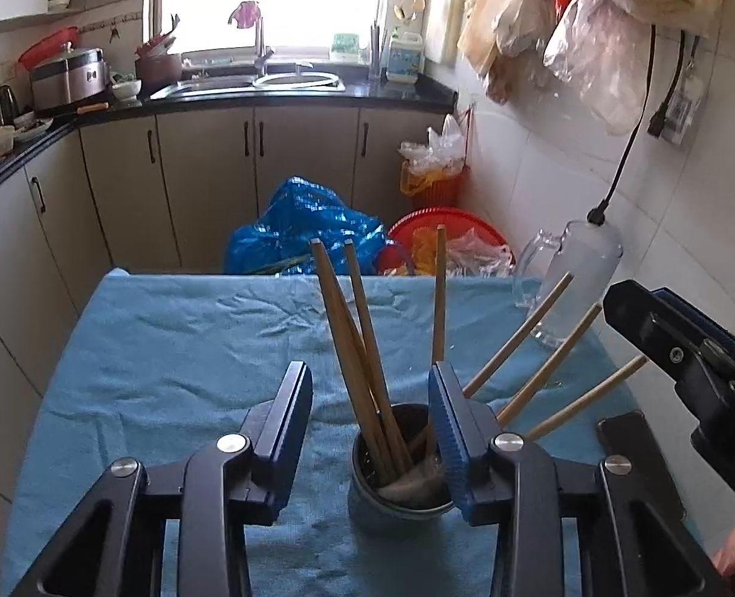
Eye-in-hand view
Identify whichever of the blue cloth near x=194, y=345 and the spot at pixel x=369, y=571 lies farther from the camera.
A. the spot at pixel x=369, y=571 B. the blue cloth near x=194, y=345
B
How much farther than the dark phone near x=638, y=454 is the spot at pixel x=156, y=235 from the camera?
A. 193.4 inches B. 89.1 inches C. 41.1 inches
C
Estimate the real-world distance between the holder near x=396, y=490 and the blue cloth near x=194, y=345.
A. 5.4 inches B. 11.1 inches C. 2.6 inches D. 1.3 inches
B
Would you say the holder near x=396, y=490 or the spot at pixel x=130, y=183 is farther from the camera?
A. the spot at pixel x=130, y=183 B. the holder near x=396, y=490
A
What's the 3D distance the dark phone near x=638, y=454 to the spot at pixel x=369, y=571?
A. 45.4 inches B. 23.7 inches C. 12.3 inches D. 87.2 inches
C
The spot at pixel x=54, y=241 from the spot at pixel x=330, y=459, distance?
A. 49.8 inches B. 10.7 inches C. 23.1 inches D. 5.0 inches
A
